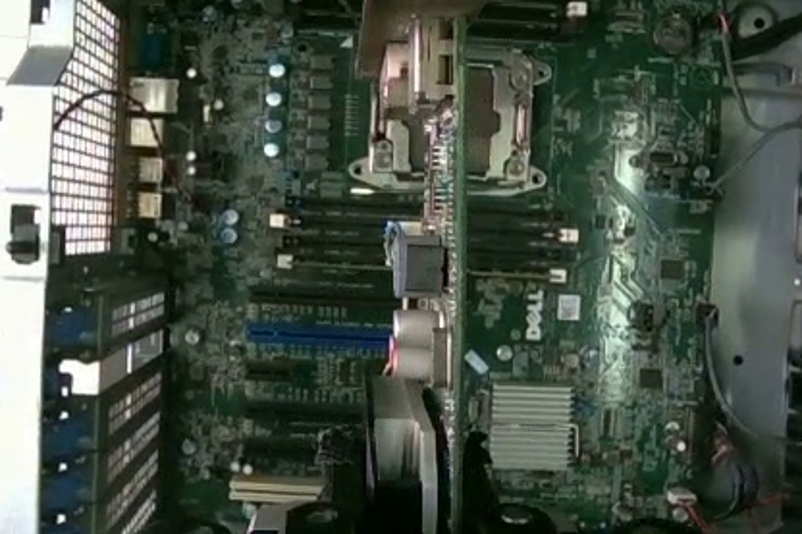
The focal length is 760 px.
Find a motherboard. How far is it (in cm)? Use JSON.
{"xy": [282, 176], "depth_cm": 39.9}
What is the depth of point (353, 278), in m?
0.399
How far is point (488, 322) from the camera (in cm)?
40.1
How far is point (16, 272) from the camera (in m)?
0.252
